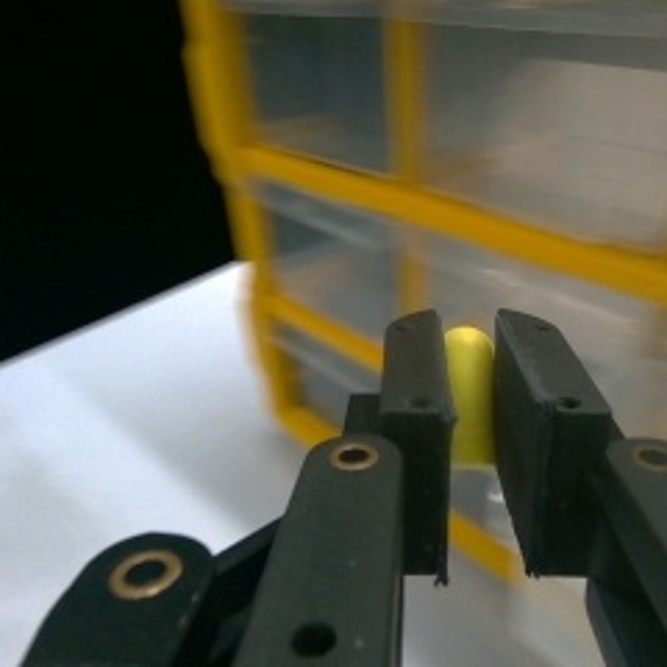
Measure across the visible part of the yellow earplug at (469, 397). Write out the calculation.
Physical size ≈ 2.2 cm
Endpoints: (469, 329), (469, 465)
Apparent size = 465 − 329 = 136 px
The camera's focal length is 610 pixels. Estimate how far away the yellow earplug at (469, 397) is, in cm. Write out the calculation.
Depth = focal length × physical size / apparent size = 610 × 2.2 / 136 = 9.9 cm
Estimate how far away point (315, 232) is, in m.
0.331
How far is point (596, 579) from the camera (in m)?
0.077
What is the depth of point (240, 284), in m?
0.643
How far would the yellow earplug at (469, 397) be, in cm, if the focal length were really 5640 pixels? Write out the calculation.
Depth = focal length × physical size / apparent size = 5640 × 2.2 / 136 = 91.2 cm
